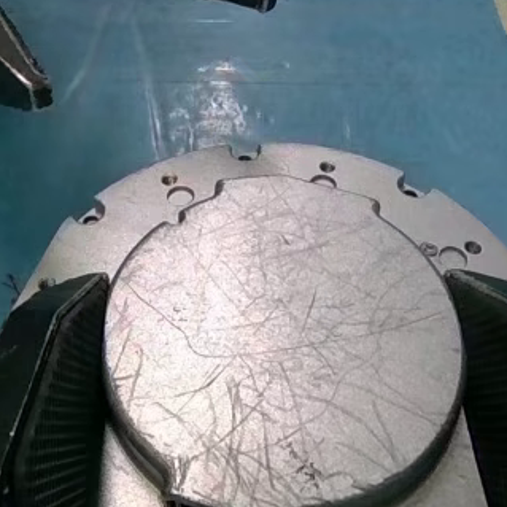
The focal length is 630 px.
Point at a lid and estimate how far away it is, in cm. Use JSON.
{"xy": [278, 332], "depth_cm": 8.9}
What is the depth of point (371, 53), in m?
0.20
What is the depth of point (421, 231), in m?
0.11
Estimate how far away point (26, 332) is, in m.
0.08
